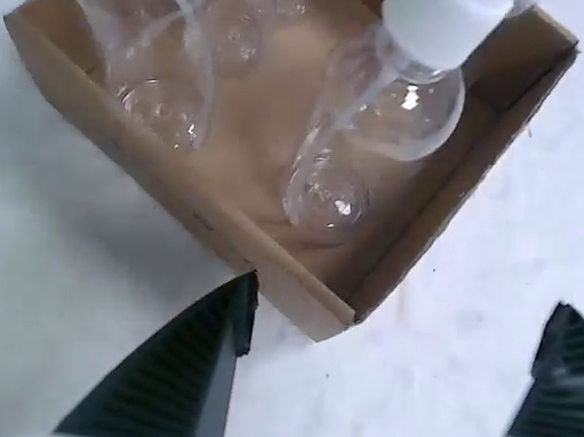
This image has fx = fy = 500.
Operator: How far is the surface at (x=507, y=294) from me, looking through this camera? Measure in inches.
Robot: 9.0
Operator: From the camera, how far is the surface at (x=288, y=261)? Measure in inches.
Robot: 6.3
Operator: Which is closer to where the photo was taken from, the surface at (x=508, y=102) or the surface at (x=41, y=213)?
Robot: surface at (x=41, y=213)
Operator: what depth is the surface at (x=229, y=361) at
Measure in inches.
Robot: 4.5
